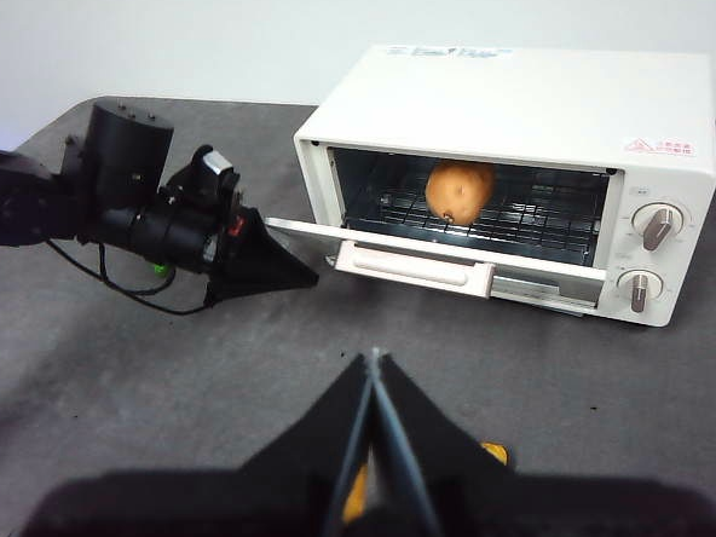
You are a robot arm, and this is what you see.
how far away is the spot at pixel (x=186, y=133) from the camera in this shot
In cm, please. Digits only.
97.9
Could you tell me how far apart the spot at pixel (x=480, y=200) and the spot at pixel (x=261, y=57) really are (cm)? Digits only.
61.2
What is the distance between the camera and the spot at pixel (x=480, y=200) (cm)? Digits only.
51.3
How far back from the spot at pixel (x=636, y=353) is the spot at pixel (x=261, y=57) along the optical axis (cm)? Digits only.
43.6
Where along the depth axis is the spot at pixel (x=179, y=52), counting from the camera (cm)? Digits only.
101.1
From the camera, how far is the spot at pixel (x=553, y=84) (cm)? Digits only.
51.4
